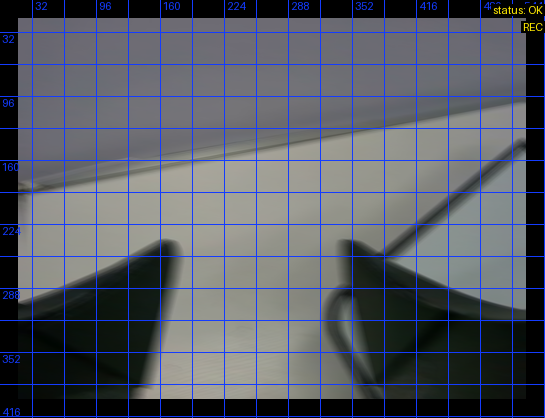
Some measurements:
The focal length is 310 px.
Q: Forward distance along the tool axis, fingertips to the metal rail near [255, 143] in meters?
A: The metal rail near [255, 143] is 0.379 m ahead.
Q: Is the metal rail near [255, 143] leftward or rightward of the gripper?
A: It's left for the metal rail near [255, 143].
